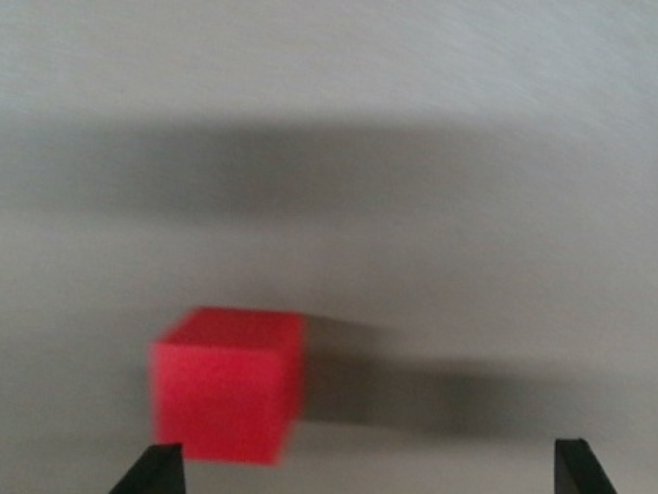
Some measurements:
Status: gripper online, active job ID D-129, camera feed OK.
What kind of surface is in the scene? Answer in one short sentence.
It is a plain, light grey surface.
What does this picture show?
A slightly blurry view from a gripper's camera shows a block on a plain grey surface, with soft shadows around it and the dark tips of the gripper at the bottom edge.
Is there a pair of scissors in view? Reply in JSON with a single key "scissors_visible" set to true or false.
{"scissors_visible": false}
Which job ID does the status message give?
Job ID D-129
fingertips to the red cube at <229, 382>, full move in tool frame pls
4 centimetres to the left, then 1 centimetre up, then 1 centimetre forward
